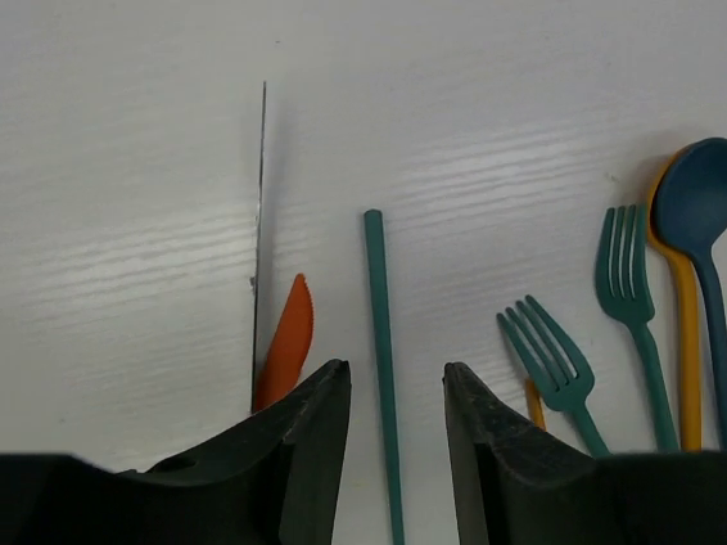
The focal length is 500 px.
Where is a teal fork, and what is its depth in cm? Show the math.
Location: (563, 388)
Edges: (539, 391), (587, 363)
Apparent size = √((587 − 539)² + (391 − 363)²) = 56 px
Real size ≈ 2.2 cm
Distance = focal length × real size ÷ apparent size = 500 × 2.2 ÷ 56 = 19.6 cm
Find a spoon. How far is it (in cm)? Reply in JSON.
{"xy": [700, 193], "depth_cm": 19.2}
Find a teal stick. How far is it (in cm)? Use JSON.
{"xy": [375, 238], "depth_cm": 18.8}
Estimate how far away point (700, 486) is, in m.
0.032
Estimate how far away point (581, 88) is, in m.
0.195
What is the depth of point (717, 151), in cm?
18.5
